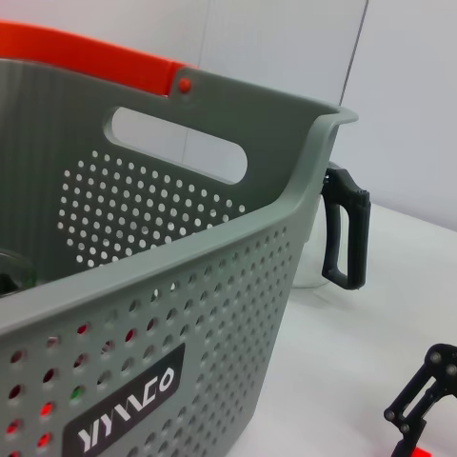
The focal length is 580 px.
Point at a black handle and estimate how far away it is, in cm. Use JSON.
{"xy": [339, 190], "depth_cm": 50.7}
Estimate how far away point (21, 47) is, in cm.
39.5
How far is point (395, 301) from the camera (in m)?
0.571
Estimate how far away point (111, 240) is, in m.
0.420
